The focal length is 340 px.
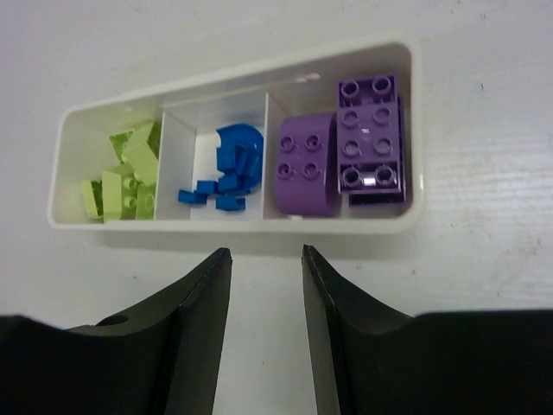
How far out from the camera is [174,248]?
11.15 inches

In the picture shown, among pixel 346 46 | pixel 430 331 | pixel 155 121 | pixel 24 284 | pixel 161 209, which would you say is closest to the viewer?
pixel 430 331

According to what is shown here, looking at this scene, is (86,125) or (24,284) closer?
(86,125)

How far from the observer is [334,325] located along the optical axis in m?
0.069

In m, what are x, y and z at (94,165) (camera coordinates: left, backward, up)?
(0.160, -0.296, 0.039)

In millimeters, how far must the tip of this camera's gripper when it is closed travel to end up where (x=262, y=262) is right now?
99

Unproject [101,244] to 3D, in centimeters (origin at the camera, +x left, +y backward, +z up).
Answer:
(16.8, -32.3, -3.3)

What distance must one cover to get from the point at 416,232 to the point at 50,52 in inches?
18.07

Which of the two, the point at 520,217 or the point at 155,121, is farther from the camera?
the point at 155,121

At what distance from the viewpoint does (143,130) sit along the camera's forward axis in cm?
26.4

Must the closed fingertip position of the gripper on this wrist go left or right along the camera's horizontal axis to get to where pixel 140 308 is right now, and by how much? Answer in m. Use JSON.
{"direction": "left", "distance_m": 0.029}

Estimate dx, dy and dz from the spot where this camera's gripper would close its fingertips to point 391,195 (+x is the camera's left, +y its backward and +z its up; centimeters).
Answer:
(-6.4, -2.8, 2.7)

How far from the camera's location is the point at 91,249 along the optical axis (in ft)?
1.076

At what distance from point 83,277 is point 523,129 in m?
0.370

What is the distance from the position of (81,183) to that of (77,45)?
0.205 m

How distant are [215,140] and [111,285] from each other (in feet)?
0.541

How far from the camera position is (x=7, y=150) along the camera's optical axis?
42.1cm

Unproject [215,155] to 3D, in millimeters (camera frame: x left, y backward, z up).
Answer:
(50, -271, 43)

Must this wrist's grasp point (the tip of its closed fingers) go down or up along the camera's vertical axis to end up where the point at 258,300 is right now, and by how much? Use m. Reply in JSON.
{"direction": "down", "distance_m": 0.045}

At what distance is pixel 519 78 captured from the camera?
0.191 metres

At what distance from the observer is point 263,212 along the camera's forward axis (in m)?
0.203

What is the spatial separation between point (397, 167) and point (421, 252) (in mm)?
60

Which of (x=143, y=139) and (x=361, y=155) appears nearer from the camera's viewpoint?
(x=361, y=155)

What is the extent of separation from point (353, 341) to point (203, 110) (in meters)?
0.225

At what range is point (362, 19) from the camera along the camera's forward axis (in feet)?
0.778

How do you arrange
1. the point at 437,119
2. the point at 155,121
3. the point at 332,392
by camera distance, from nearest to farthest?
the point at 332,392, the point at 437,119, the point at 155,121

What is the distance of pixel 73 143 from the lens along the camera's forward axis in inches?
11.03
